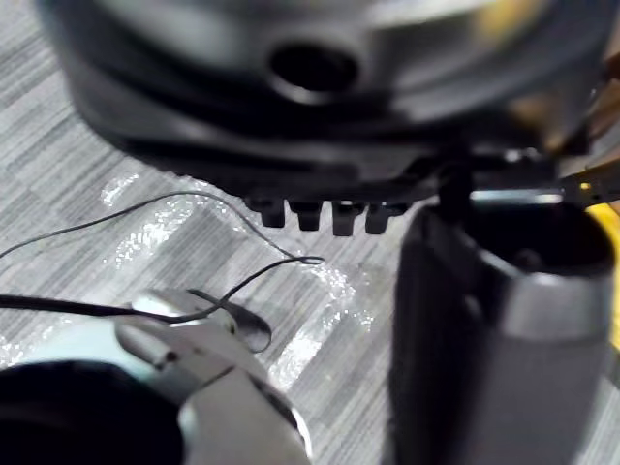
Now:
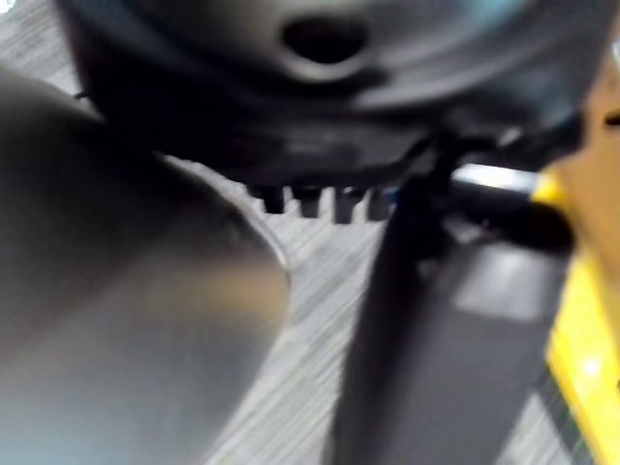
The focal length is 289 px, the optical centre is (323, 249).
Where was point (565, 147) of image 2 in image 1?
on the gripper
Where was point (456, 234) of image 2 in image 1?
moved
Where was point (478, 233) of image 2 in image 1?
moved
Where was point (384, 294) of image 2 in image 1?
on the gripper
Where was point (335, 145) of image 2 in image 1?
on the gripper
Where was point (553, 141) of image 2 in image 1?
on the gripper
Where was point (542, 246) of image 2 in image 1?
on the gripper
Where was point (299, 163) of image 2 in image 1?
on the gripper
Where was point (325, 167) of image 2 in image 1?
on the gripper
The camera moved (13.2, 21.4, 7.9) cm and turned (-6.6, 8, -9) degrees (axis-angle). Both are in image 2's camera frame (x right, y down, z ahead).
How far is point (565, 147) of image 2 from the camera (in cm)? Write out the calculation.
Same point in image 1: it moves with the camera, so can't triangulate
Estimated depth ≈ 4.5 cm
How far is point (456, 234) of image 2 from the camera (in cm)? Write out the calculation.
Same point in image 1: it moved, so can't triangulate
Estimated depth ≈ 3.8 cm
